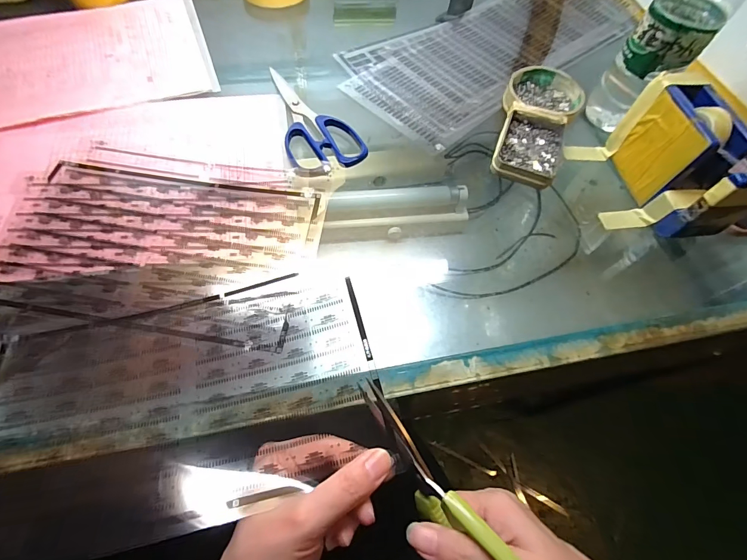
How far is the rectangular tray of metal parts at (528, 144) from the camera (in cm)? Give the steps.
Edge pixels: (540, 116), (519, 182)
Real size across the line of sight ≈ 7.3 cm
Size in pixels = √((540 − 519)² + (182 − 116)²) = 69 px
Focal length ≈ 370 px
Distance from the camera = focal length × real size / size in pixels = 370 × 7.3 / 69 = 39.1 cm
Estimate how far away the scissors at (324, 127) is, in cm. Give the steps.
Edge pixels: (270, 76), (368, 149)
Real size across the line of sight ≈ 13.1 cm
Size in pixels = √((368 − 270)² + (149 − 76)²) = 122 px
Distance from the camera = focal length × real size / size in pixels = 370 × 13.1 / 122 = 39.7 cm
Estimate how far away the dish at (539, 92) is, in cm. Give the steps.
Edge pixels: (505, 88), (585, 98)
Real size across the line of sight ≈ 9.3 cm
Size in pixels = √((585 − 505)² + (98 − 88)²) = 81 px
Distance from the camera = focal length × real size / size in pixels = 370 × 9.3 / 81 = 42.5 cm
